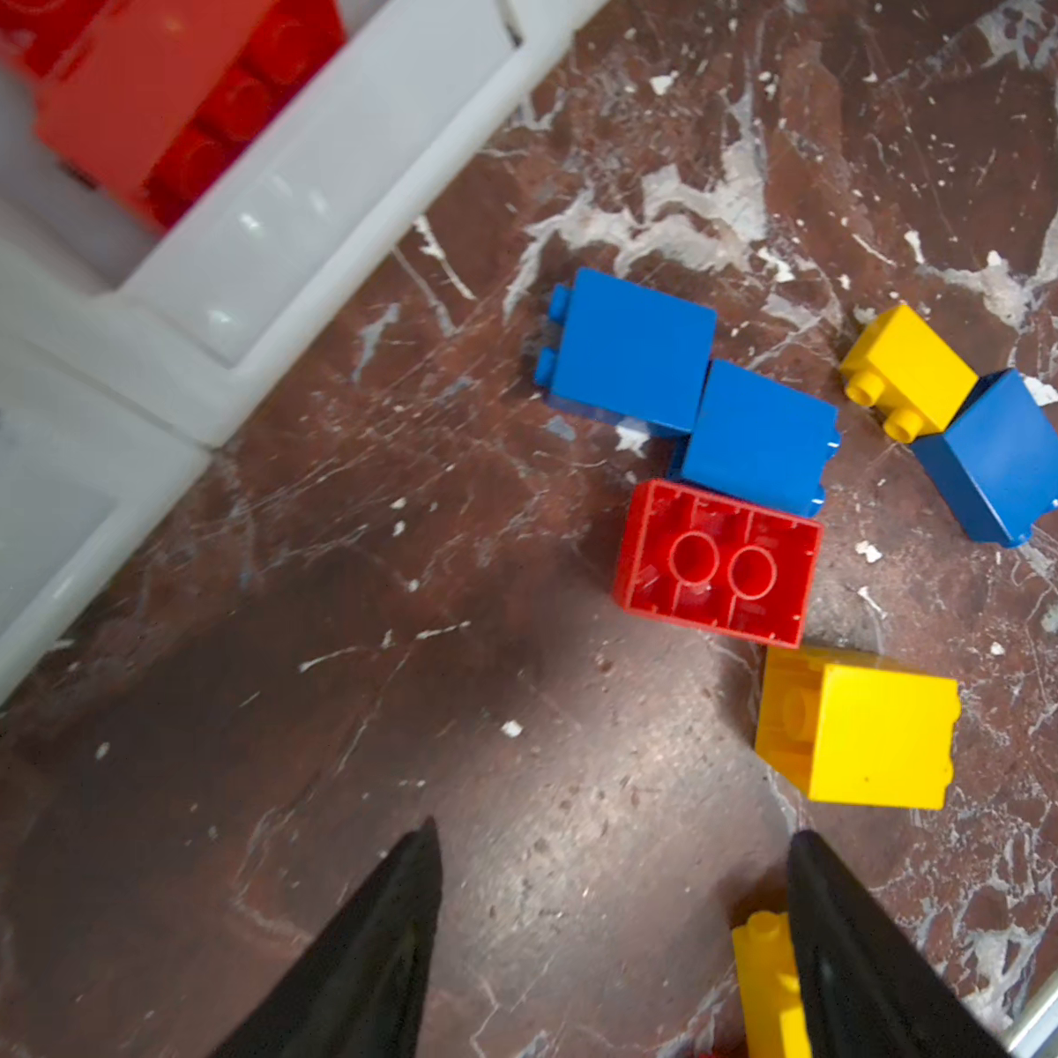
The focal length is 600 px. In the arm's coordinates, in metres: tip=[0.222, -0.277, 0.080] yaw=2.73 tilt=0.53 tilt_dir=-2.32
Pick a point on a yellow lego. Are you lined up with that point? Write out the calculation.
Yellow lego: at (854, 721)
Where the gripper would land: (556, 729)
Offset right in the picture: about 0.072 m
Offset up in the picture: about 0.006 m
Picture right, in the arm's axes = (cos(yaw), sin(yaw)) = (cos(2.73), sin(2.73)) = (-0.916, 0.400)
Picture up, in the arm's axes = (-sin(yaw), cos(yaw)) = (-0.400, -0.916)
Move = offset right * picture right + offset up * picture up = 0.072 * (-0.916, 0.400) + 0.006 * (-0.400, -0.916) = (-0.068, 0.023) m
Target = tip + move = (0.222, -0.277) + (-0.068, 0.023) = (0.154, -0.254) m
Distance to move = sqrt((-0.068)^2 + 0.023^2) = 0.072 m
Lined up (within 0.02 m)? 0.072 >= 0.02, so no
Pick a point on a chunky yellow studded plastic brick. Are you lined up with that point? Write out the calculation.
Chunky yellow studded plastic brick: at (766, 967)
Where the gripper would land: (556, 729)
Offset right in the picture: about 0.054 m
Offset up in the picture: about -0.057 m
Picture right, in the arm's axes = (cos(yaw), sin(yaw)) = (cos(2.73), sin(2.73)) = (-0.916, 0.400)
Picture up, in the arm's axes = (-sin(yaw), cos(yaw)) = (-0.400, -0.916)
Move = offset right * picture right + offset up * picture up = 0.054 * (-0.916, 0.400) + (-0.057) * (-0.400, -0.916) = (-0.027, 0.074) m
Target = tip + move = (0.222, -0.277) + (-0.027, 0.074) = (0.195, -0.203) m
Distance to move = sqrt((-0.027)^2 + 0.074^2) = 0.079 m
Lined up (within 0.02 m)? 0.079 >= 0.02, so no
